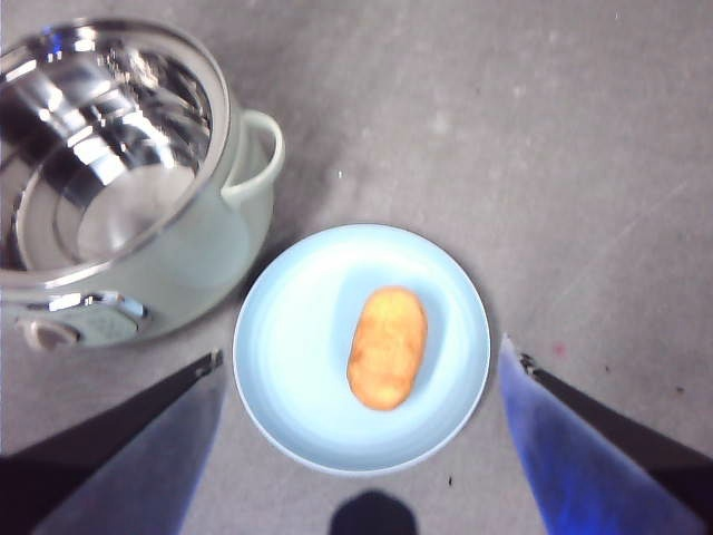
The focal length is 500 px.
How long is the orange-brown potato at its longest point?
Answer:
About 8.8cm
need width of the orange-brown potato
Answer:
About 5.0cm
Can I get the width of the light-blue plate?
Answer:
About 19.9cm
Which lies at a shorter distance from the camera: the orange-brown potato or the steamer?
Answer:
The orange-brown potato
